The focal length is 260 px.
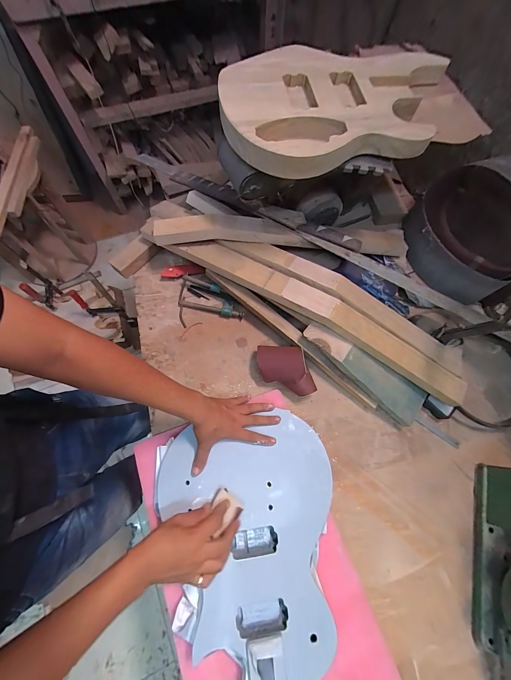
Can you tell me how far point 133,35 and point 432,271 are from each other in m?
1.48

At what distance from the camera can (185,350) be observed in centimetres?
63.6

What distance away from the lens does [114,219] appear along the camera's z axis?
5.327ft

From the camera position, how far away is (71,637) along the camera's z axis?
0.30 meters

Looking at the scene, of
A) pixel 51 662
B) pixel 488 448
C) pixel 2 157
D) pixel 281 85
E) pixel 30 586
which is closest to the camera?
pixel 51 662

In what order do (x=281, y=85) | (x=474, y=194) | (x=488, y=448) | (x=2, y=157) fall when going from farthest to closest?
(x=2, y=157), (x=474, y=194), (x=488, y=448), (x=281, y=85)

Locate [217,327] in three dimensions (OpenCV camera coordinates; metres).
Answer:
(-0.096, -0.031, 0.660)

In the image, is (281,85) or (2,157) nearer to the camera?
(281,85)

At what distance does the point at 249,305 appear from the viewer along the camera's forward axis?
62.4 centimetres

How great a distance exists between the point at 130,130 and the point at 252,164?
134.1cm

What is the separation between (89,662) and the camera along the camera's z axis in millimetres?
940

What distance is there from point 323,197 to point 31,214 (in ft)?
5.42

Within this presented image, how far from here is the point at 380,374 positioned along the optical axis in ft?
1.90

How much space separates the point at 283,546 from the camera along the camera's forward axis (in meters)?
0.46

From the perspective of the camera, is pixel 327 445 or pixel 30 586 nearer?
pixel 30 586

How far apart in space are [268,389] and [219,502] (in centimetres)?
24.8

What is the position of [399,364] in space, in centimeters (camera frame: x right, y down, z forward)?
(30.6, 5.3, 55.6)

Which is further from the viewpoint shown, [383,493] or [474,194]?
[474,194]

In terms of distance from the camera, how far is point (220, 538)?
41.1 cm

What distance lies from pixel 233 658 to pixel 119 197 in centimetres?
192.0

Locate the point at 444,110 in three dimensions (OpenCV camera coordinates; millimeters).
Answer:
(413, -503, 573)

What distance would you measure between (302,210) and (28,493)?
2.489 feet

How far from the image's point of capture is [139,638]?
96.7 centimetres
